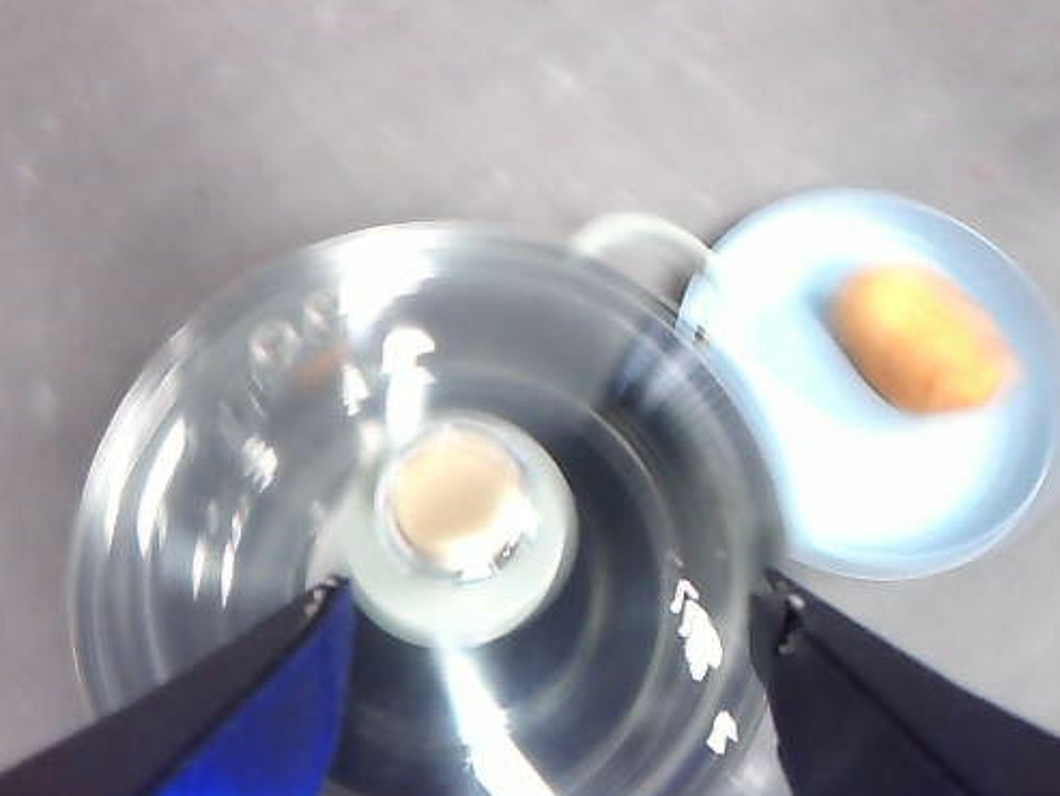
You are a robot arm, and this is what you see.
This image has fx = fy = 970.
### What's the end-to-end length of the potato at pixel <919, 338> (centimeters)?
around 8.9 cm

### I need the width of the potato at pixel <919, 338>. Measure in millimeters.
around 63 mm

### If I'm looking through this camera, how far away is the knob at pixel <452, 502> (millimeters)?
around 281 mm

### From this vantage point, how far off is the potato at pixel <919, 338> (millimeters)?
around 469 mm

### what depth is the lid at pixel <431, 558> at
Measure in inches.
around 11.0 in

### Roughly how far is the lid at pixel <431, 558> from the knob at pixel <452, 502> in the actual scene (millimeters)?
around 17 mm

